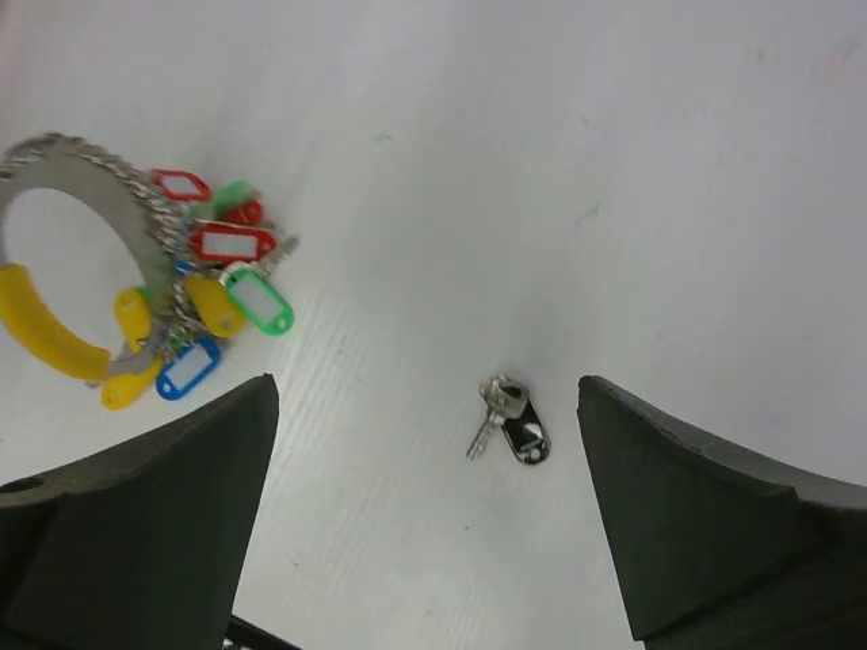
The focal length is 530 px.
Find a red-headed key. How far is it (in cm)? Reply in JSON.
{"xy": [218, 243], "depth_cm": 30.5}
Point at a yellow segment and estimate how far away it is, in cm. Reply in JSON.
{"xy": [224, 318], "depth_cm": 31.8}
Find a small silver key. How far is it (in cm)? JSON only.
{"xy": [507, 398], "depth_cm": 31.2}
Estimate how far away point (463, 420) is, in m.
0.317
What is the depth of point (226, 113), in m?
0.346
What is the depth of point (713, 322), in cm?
31.0
